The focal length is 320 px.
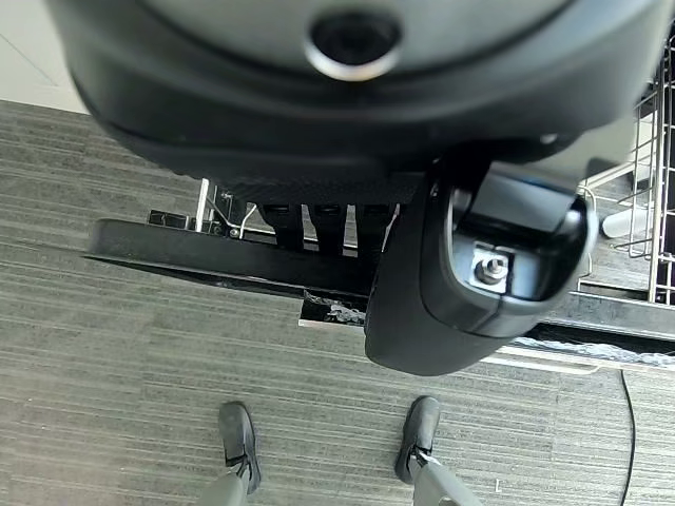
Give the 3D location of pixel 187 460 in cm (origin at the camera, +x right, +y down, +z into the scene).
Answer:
(-34.5, 40.5, 67.2)

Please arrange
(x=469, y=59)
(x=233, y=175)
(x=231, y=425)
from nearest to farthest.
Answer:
1. (x=469, y=59)
2. (x=233, y=175)
3. (x=231, y=425)

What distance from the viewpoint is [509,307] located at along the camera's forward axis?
0.199 feet

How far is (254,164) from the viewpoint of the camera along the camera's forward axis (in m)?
0.064

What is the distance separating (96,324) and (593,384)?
113.9 centimetres

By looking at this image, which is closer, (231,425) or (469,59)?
(469,59)

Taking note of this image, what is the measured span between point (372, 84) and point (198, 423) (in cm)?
79.6

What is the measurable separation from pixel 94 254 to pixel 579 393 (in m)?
0.955

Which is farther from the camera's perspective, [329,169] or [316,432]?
[316,432]

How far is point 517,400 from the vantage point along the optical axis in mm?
740

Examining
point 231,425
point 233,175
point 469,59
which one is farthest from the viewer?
point 231,425

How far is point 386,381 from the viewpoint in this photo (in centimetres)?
72.3

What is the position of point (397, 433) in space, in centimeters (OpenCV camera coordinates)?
(9.9, 37.1, 71.0)

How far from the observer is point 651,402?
75.3 cm

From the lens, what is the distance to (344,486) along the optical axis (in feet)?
2.260

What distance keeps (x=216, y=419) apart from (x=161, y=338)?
20.8 centimetres

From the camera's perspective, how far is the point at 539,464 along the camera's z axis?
28.66 inches

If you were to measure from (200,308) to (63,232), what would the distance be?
1.099 ft

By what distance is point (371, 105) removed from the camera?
0.050m

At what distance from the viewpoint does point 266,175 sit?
0.224 feet

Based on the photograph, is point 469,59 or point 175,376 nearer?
point 469,59

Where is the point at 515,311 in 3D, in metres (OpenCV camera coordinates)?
(0.031, 0.009, 0.061)

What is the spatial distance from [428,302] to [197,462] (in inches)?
31.57
